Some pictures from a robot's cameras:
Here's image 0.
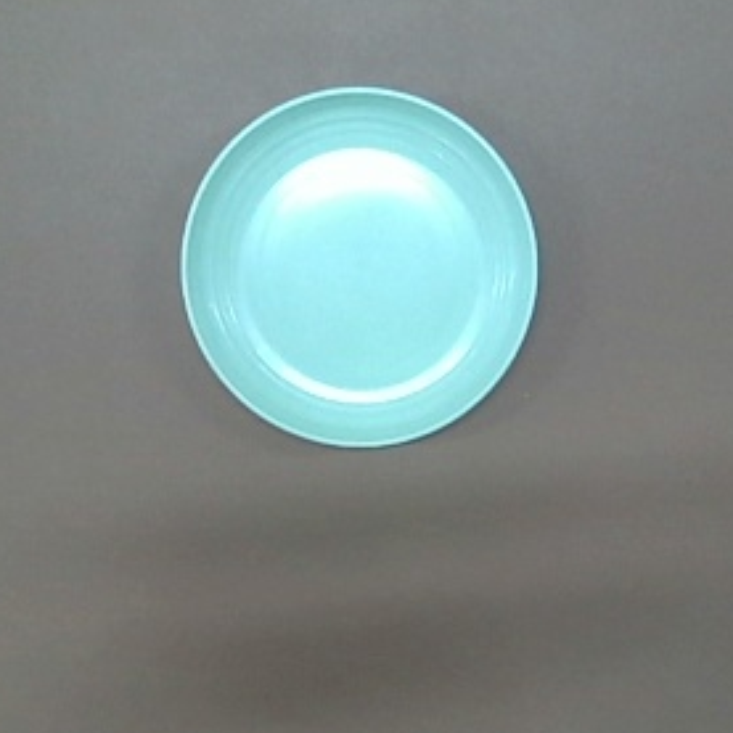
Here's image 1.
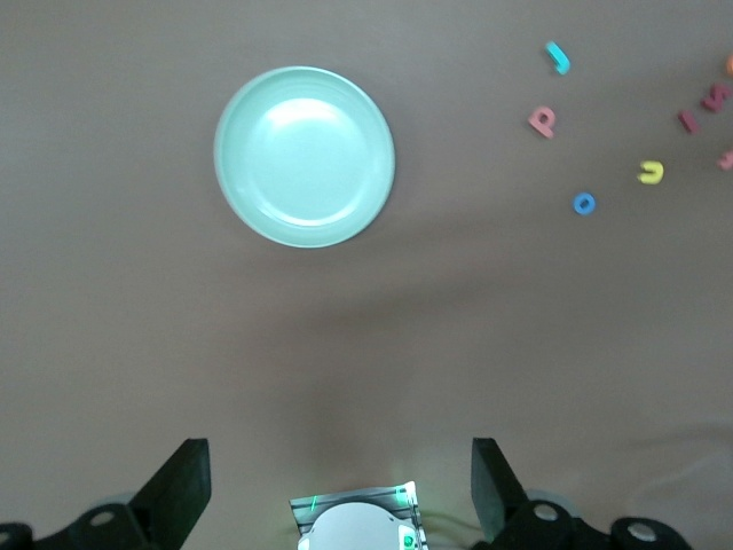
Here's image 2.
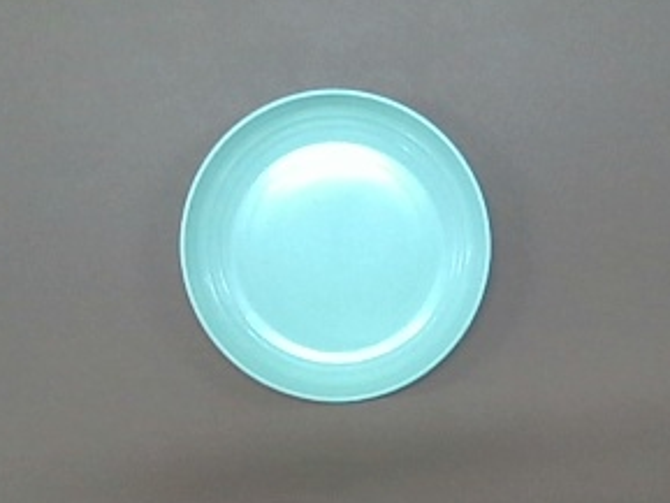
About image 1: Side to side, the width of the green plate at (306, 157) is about eight inches.
